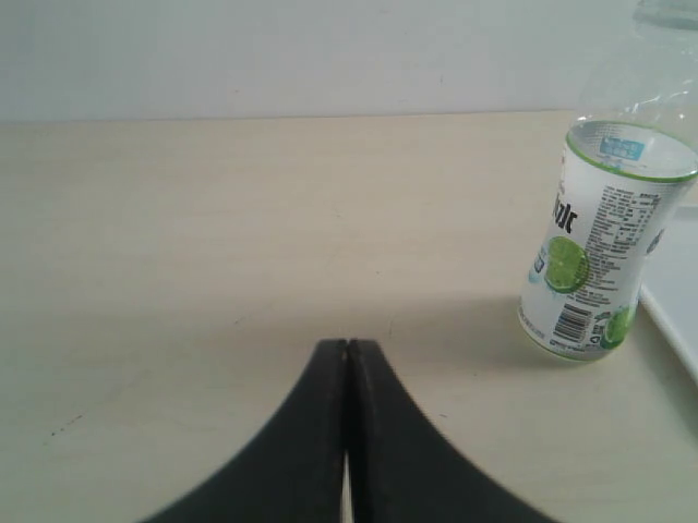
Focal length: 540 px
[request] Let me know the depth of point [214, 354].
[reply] Somewhere near 361 mm.
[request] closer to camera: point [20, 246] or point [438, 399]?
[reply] Closer: point [438, 399]
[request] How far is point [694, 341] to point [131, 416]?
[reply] It comes to 377 mm.
